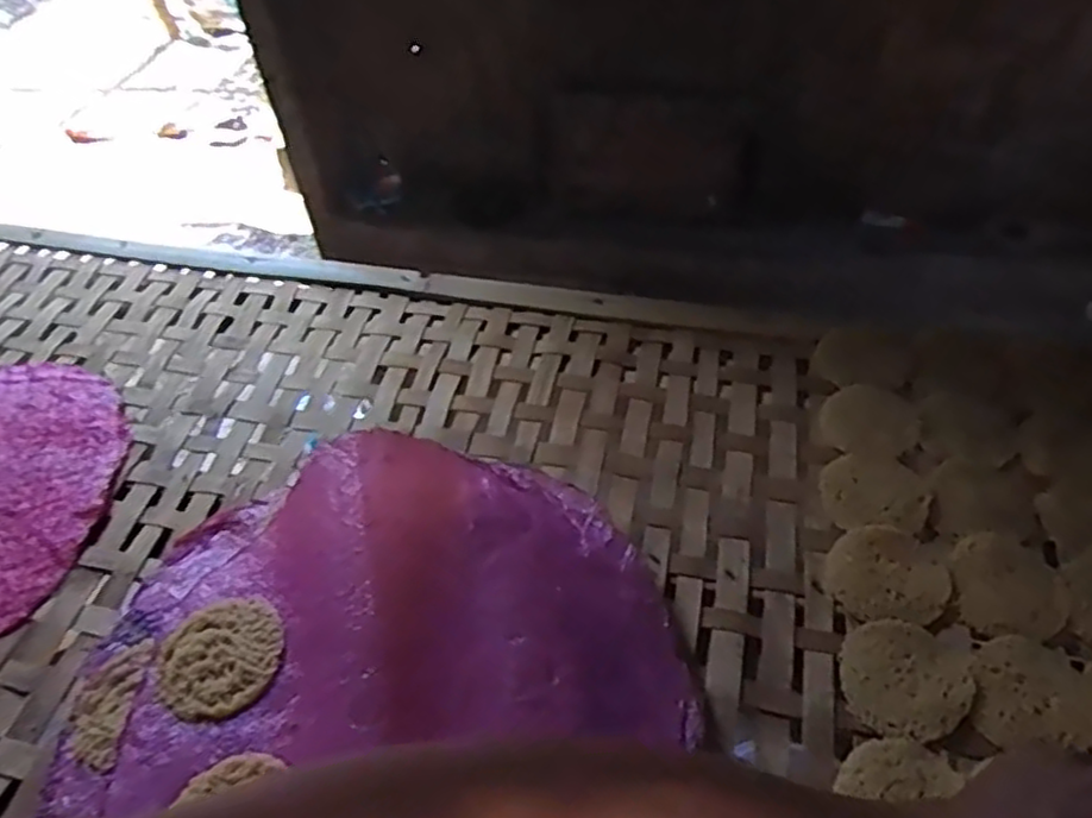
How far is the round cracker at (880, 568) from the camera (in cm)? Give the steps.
Edge pixels: (823, 579), (951, 580)
Physical size ≈ 9.2 cm
Apparent size = √((951 - 823)² + (580 - 579)²) = 128 px
Focal length ≈ 810 px
Depth = focal length · physical size / apparent size = 810 · 9.2 / 128 = 58.2 cm
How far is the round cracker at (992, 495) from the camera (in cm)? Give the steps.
Edge pixels: (931, 518), (1037, 518)
Physical size ≈ 8.1 cm
Apparent size = 1037 - 931 = 106 px
Depth = focal length · physical size / apparent size = 810 · 8.1 / 106 = 61.9 cm
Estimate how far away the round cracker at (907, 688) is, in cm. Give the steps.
Edge pixels: (840, 683), (975, 683)
Physical size ≈ 8.9 cm
Apparent size = 975 - 840 = 135 px
Depth = focal length · physical size / apparent size = 810 · 8.9 / 135 = 53.4 cm
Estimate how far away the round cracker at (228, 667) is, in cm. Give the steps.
Edge pixels: (157, 659), (282, 659)
Physical size ≈ 7.8 cm
Apparent size = 282 - 157 = 125 px
Depth = focal length · physical size / apparent size = 810 · 7.8 / 125 = 50.5 cm
